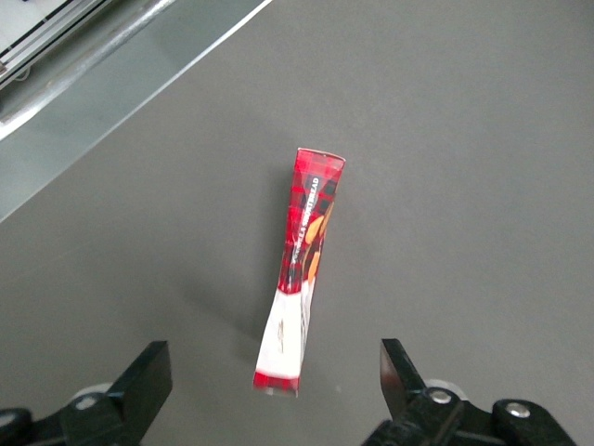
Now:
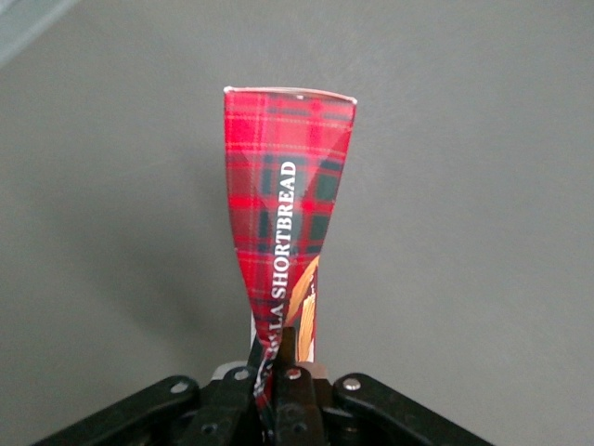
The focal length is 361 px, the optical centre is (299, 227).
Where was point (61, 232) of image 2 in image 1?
[165, 226]
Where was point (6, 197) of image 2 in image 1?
[130, 201]
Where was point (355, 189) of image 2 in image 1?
[378, 196]
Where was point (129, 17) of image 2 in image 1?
[222, 79]
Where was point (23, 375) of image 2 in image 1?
[129, 334]
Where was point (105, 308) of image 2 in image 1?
[191, 283]
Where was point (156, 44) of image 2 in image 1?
[238, 95]
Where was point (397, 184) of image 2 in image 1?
[410, 192]
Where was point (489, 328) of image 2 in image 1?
[488, 308]
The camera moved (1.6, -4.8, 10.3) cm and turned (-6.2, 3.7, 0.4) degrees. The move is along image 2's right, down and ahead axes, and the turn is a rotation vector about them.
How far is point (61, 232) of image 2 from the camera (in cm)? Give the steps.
In image 1: (165, 226)
Lens distortion: small
Without the rotation = (165, 226) rotated by (6.2, -3.7, -0.4) degrees = (137, 187)
Parallax in x = 137 - 61 = 76 px
Pixels from centre = 137 - 299 = -162 px
Depth = (focal length * move right - pixels from centre * move ahead) / parallax = (361 * 1.6 - (-162) * 10.3) / 76 = (577.6 - (-1668.6)) / 76 = 2246.2 / 76 = 29.6 cm
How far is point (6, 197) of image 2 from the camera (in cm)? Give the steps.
In image 1: (130, 201)
Lens distortion: small
Without the rotation = (130, 201) rotated by (6.2, -3.7, -0.4) degrees = (98, 161)
Parallax in x = 98 - 6 = 92 px
Pixels from centre = 98 - 299 = -201 px
Depth = (focal length * move right - pixels from centre * move ahead) / parallax = (361 * 1.6 - (-201) * 10.3) / 92 = (577.6 - (-2070.3)) / 92 = 2647.9 / 92 = 28.8 cm
